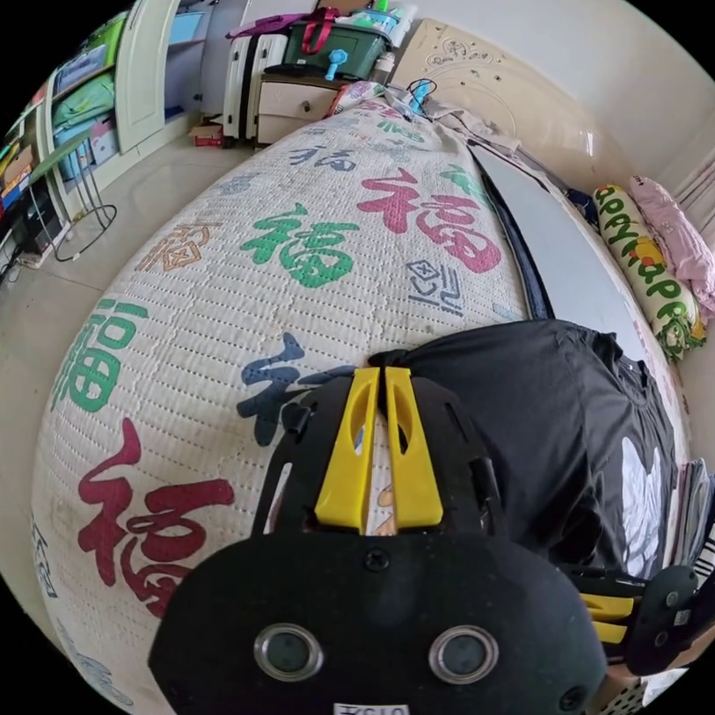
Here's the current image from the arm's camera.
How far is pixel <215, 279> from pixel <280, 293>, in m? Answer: ~0.07 m.
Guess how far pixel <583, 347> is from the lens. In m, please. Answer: ~0.27 m.
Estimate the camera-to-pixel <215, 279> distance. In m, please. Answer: ~0.21 m.
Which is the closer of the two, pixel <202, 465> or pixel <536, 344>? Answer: Pixel <202, 465>.
